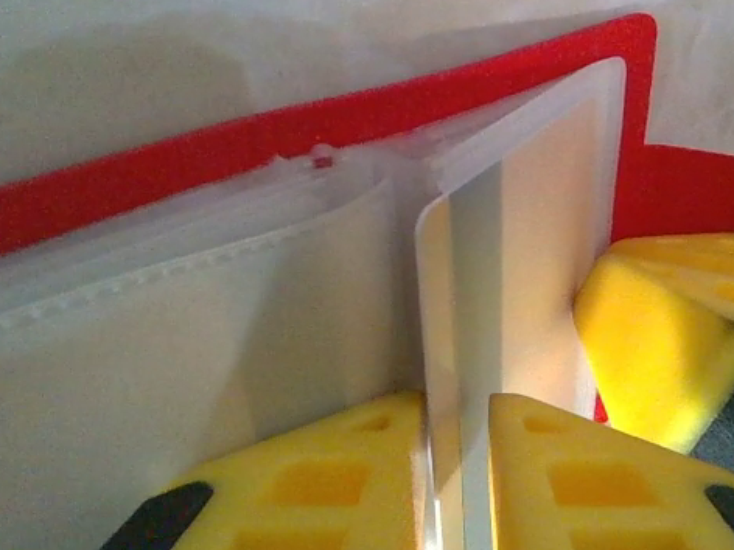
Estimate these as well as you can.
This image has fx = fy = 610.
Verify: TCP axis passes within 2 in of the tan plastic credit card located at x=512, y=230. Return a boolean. True
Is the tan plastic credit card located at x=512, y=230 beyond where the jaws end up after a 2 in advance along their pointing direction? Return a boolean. False
